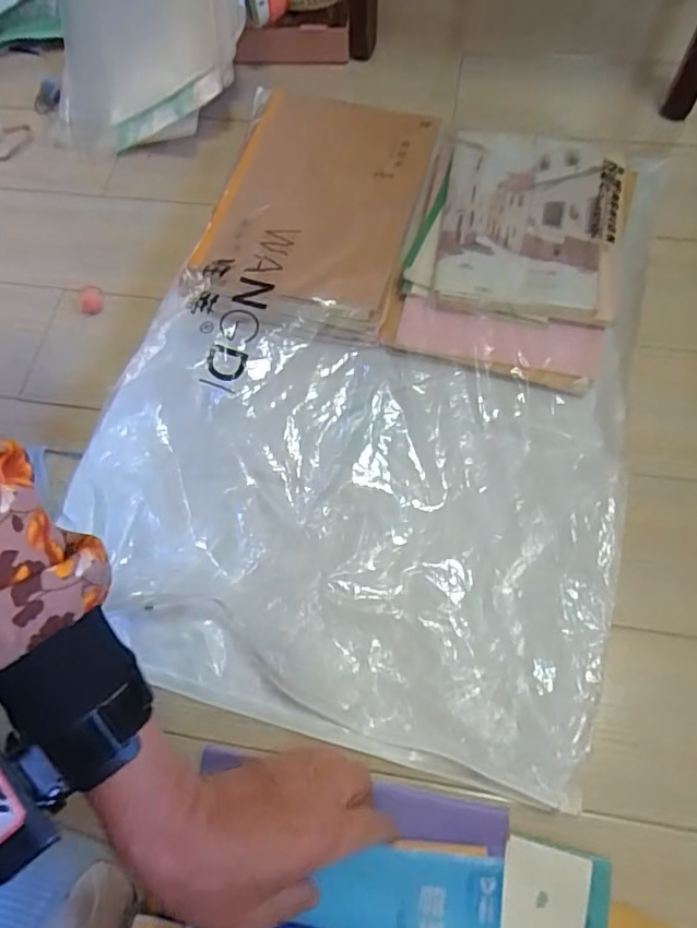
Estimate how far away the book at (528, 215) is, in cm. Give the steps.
Edges: (541, 137), (514, 315)
True span ≈ 17.4 cm
Span in pixels = √((541 − 514)² + (315 − 137)²) = 180 px
Focal length ≈ 610 px
Depth = focal length × true span ÷ span in pixels = 610 × 17.4 ÷ 180 = 59.0 cm
